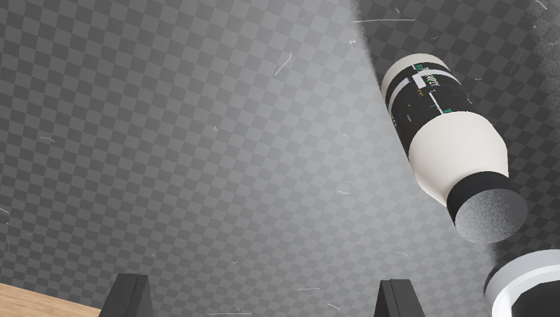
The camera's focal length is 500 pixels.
Along the viewing direction, how far away is the spot at pixel [491, 68]? Tell me briefly.
Answer:
0.324 m or so.
Let me know the depth of the bottle located at [453, 149]. Tell me briefly.
Answer:
About 0.232 m from the camera.
For my depth test, please say which of the spot at pixel [211, 110] and the spot at pixel [433, 252] is the farther object. Tell me briefly.
Answer:
The farther one is the spot at pixel [433, 252].
From the camera's viewpoint, is the spot at pixel [451, 58] closer in than the spot at pixel [272, 187]? Answer yes or no.
Answer:
Yes.
Measure how far the spot at pixel [451, 58] and the bottle located at [453, 149] are from each other. Tell me briefly.
Answer:
Roughly 0.110 m in a straight line.
